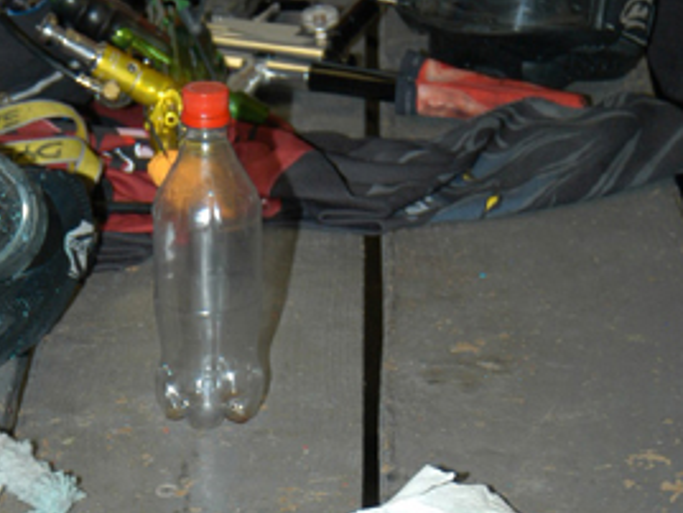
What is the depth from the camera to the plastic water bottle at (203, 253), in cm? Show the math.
Edges: (203, 82), (214, 425)
Actual size across the view ≈ 22.6 cm
Apparent size = √((214 - 203)² + (425 - 82)²) = 343 px
Focal length ≈ 3020 px
Distance from the camera = focal length × actual size / apparent size = 3020 × 22.6 / 343 = 199.0 cm
